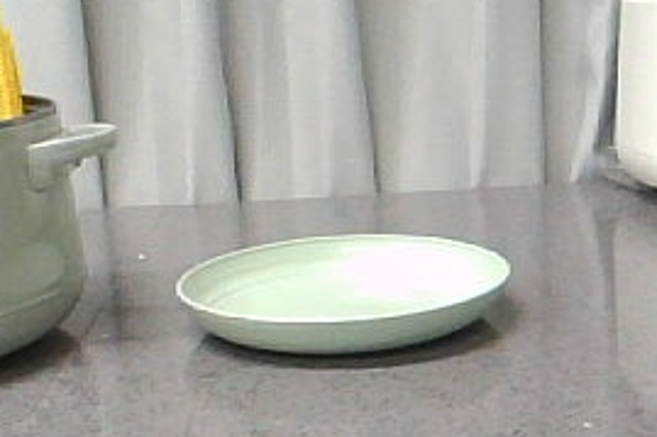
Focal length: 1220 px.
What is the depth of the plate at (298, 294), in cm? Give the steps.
True size ≈ 18.7 cm
Edges: (179, 294), (499, 294)
Size in pixels = 499 − 179 = 320 px
Distance from the camera = focal length × true size ÷ size in pixels = 1220 × 18.7 ÷ 320 = 71.3 cm
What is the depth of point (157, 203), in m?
1.116
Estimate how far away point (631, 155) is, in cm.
100.4
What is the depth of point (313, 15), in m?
1.065
